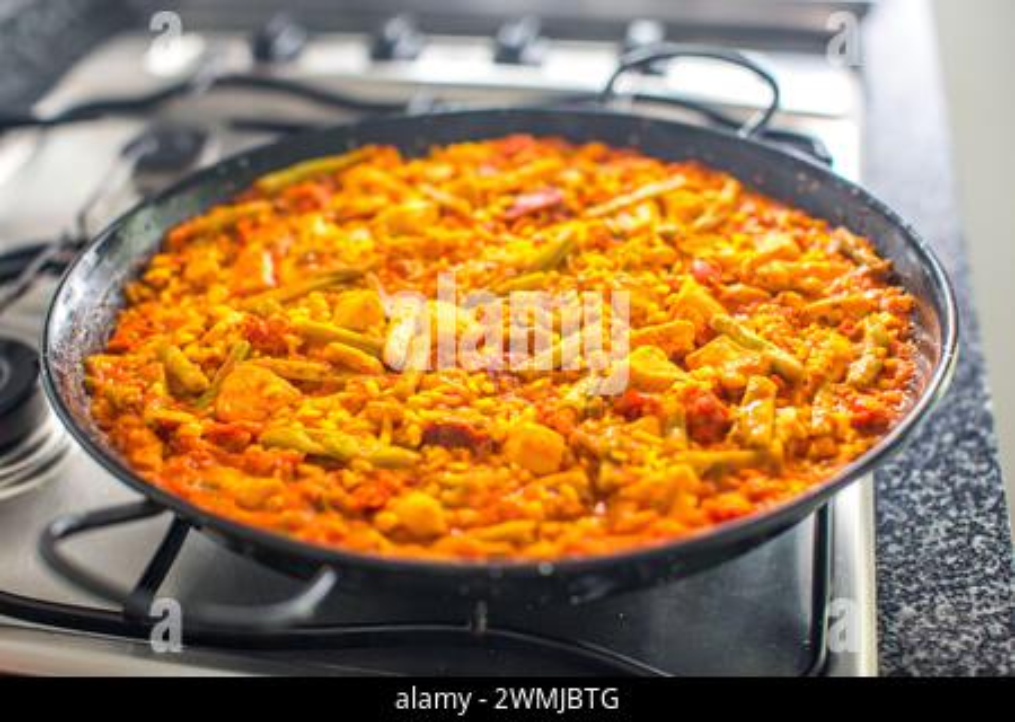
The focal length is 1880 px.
Prompt: Nearer to camera: the cooked paella, or the stove burner at column 168, row 154? Use a full sentence.
Response: Checking the cooked paella against the stove burner at column 168, row 154, the one with less depth is the cooked paella.

Prompt: Give me the longest visible dimension of the cooked paella. Use a full sentence.
Response: The longest visible dimension of the cooked paella is 36.5 cm.

